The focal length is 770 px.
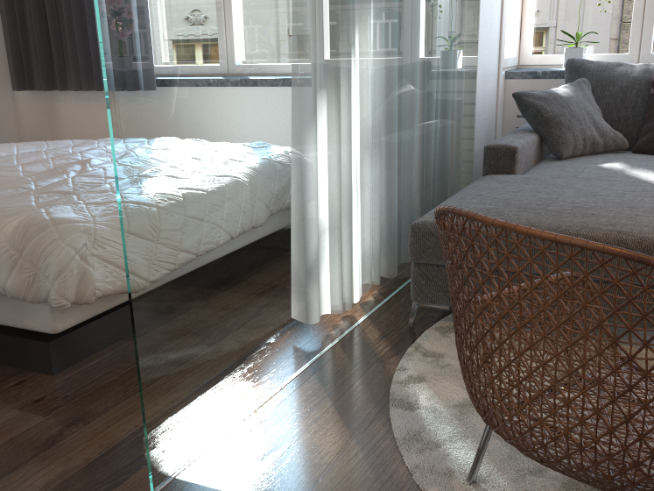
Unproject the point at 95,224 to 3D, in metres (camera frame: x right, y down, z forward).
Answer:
(-0.76, -0.07, 2.53)

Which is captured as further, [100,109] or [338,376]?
[100,109]

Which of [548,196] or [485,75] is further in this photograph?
[485,75]

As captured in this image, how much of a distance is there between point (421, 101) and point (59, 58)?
109 inches

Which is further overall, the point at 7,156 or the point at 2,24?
the point at 2,24

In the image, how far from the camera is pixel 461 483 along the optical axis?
184 cm

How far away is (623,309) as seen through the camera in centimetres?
256

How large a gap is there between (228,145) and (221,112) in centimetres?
9

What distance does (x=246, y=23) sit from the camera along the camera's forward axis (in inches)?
81.2

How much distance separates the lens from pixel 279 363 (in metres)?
2.40

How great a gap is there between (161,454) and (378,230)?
1465 mm

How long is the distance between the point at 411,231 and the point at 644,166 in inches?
55.2

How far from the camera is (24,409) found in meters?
2.30

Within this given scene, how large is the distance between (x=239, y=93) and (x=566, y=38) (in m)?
61.2

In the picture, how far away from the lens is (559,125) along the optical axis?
3.86 meters

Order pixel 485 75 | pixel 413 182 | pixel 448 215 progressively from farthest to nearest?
pixel 485 75 > pixel 413 182 > pixel 448 215

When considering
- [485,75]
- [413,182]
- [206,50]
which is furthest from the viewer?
[485,75]

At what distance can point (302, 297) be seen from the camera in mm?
2501

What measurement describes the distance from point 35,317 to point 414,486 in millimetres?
1376

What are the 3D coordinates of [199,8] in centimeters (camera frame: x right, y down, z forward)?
(-30, -55, 187)

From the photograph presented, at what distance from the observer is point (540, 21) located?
2348 inches

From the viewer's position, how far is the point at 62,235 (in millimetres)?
2420

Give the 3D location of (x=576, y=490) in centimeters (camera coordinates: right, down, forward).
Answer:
(59, 58, 181)
